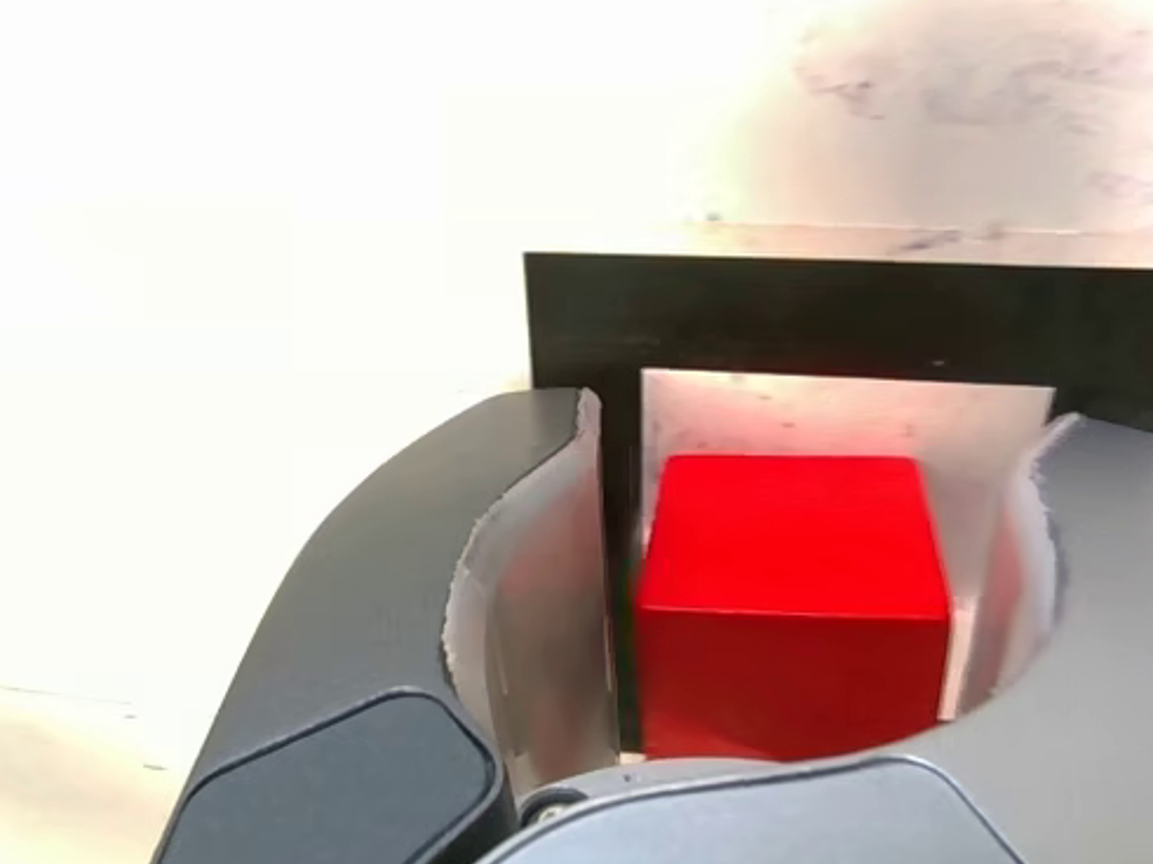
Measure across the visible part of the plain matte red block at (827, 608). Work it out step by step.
True size ≈ 3.9 cm
Opposite edges: (637, 608), (949, 608)
Apparent size = 949 - 637 = 312 px
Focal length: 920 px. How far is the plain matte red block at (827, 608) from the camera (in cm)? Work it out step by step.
Depth = focal length · true size / apparent size = 920 · 3.9 / 312 = 11.5 cm
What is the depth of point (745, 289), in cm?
13.6
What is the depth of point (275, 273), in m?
0.147
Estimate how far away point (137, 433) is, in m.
0.170
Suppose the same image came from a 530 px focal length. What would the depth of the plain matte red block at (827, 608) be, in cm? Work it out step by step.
Depth = focal length · true size / apparent size = 530 · 3.9 / 312 = 6.6 cm
